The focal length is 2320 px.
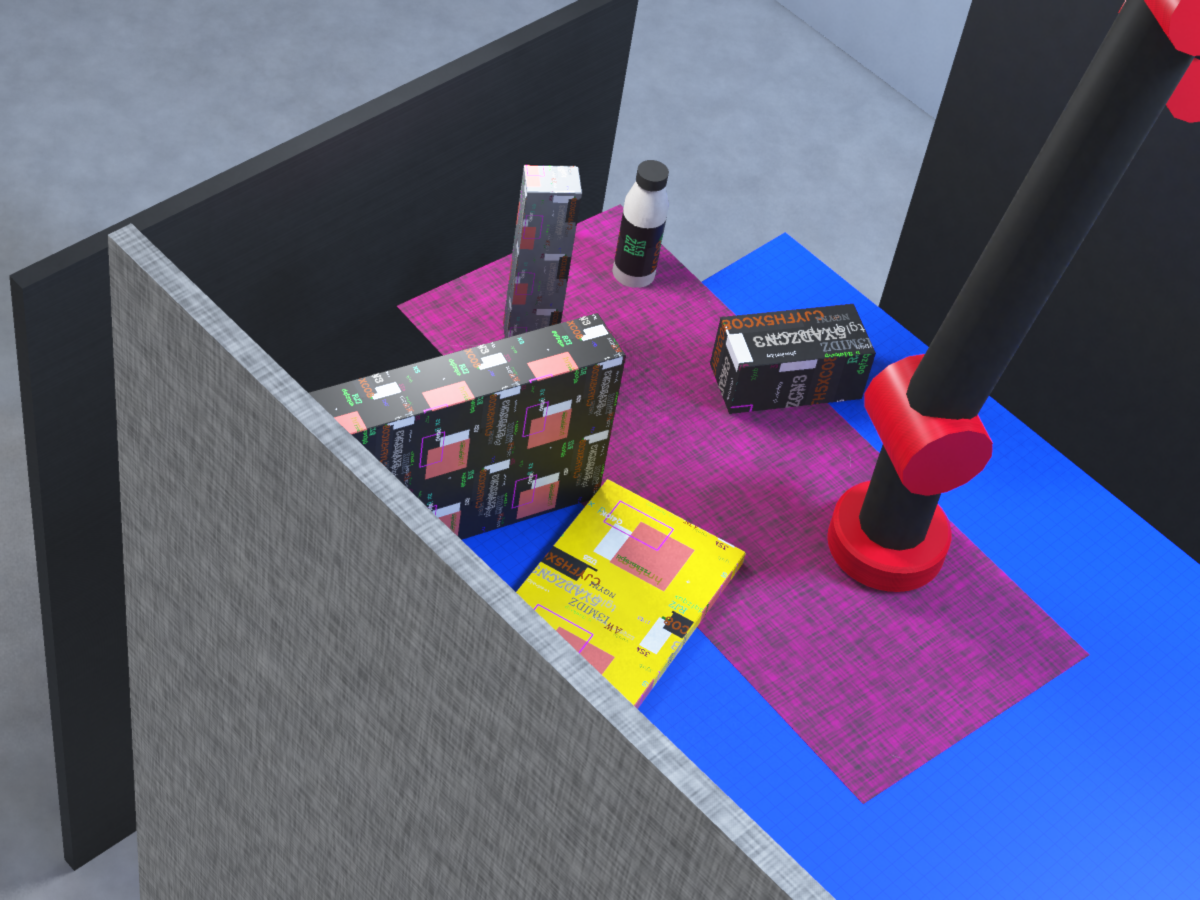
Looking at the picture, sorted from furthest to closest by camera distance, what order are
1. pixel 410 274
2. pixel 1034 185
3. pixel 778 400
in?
1. pixel 410 274
2. pixel 778 400
3. pixel 1034 185

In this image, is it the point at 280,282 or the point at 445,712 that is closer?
the point at 445,712

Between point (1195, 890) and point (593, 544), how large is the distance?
0.59m

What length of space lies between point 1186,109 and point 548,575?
0.66 meters

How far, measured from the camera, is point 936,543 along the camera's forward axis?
207.3 cm

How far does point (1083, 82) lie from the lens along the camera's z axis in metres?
1.73

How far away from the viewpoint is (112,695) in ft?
8.30

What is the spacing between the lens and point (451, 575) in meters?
1.48

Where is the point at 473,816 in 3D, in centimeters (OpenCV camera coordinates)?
(-8.9, 25.7, 162.9)

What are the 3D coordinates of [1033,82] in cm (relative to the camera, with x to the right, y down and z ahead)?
(43.9, -37.2, 234.9)

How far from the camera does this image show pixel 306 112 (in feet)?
11.94

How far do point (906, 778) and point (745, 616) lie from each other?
8.03 inches

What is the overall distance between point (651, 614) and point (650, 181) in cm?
43.6

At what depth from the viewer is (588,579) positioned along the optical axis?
202.2 cm

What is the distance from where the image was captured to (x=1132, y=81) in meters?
1.69

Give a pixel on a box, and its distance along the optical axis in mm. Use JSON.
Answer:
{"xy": [542, 248], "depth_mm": 2113}

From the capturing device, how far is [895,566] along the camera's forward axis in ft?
6.72

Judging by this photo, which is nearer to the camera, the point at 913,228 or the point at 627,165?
the point at 913,228
